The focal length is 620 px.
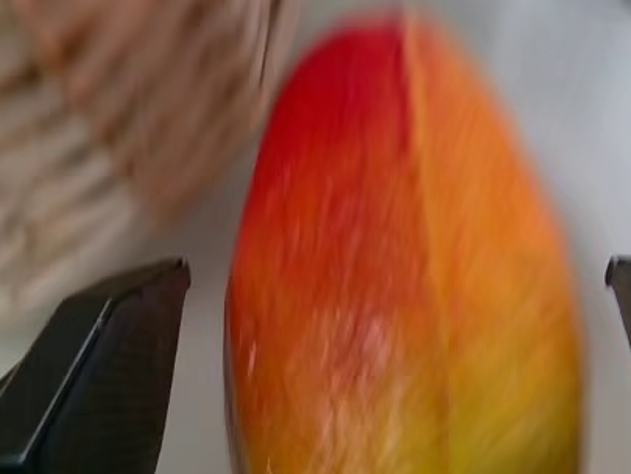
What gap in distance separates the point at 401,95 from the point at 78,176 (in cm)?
5.6

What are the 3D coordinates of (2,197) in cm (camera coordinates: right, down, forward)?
(-5.1, -0.6, 10.1)

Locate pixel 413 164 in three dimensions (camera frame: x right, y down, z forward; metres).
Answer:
(0.014, -0.010, 0.086)

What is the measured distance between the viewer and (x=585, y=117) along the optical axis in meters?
0.16

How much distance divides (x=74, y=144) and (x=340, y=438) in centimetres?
6.5

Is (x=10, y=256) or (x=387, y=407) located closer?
(x=387, y=407)

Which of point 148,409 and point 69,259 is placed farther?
point 69,259

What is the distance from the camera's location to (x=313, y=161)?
9.0 cm

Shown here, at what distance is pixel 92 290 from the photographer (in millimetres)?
77

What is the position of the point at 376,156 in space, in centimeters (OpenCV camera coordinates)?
(0.9, -1.1, 8.8)

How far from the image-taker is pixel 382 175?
0.09 m

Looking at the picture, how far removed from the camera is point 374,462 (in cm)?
6.9

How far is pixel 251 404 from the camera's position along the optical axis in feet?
0.26

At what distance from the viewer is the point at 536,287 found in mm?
83

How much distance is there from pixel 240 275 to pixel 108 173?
0.117ft

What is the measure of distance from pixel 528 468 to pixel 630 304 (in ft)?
0.10

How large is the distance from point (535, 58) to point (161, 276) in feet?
0.45

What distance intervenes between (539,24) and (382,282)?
0.14 metres

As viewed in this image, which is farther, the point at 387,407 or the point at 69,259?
the point at 69,259

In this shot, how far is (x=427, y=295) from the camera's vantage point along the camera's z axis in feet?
0.25

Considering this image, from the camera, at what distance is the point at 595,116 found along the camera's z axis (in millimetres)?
162
